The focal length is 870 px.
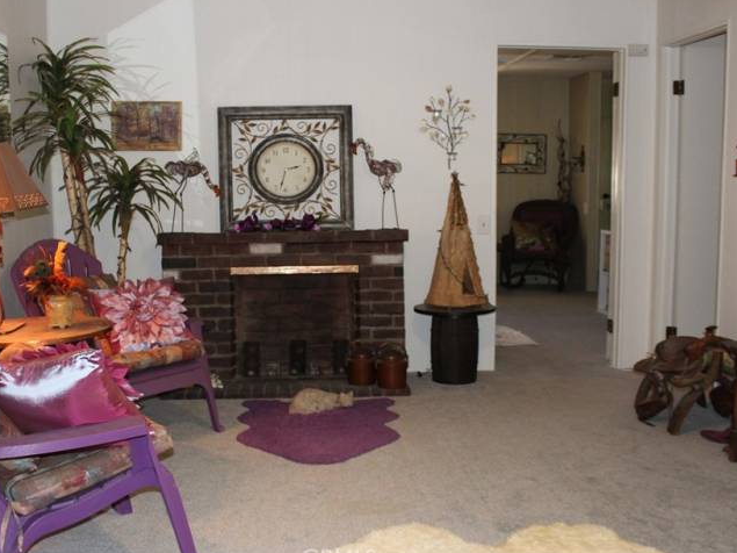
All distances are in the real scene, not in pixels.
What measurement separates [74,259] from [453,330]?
2334 mm

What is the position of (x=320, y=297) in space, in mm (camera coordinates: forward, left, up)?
(5688, 310, -140)

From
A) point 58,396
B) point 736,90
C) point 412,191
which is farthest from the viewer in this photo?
point 412,191

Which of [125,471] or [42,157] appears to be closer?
[125,471]

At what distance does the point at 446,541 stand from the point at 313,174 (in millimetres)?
3087

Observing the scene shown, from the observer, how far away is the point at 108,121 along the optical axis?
562 centimetres

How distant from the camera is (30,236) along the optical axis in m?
5.16

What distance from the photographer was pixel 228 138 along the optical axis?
5.66m

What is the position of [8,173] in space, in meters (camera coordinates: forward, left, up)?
(3.60, 1.50, 0.43)

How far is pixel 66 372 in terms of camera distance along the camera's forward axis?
2.71 m

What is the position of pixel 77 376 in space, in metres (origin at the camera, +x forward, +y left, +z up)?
(2.72, 0.92, -0.32)

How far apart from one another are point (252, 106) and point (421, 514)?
10.4 ft

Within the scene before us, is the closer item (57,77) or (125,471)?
(125,471)

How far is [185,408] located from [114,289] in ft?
3.08

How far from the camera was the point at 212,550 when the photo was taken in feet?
10.3

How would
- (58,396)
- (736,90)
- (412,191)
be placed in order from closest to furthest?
1. (58,396)
2. (736,90)
3. (412,191)

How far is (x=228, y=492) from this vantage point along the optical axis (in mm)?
3707

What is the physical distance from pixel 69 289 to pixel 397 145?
2.58 m

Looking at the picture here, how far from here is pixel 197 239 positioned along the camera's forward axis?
5.52m

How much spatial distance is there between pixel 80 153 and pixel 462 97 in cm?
246

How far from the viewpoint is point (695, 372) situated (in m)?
4.50

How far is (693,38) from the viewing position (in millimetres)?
5522
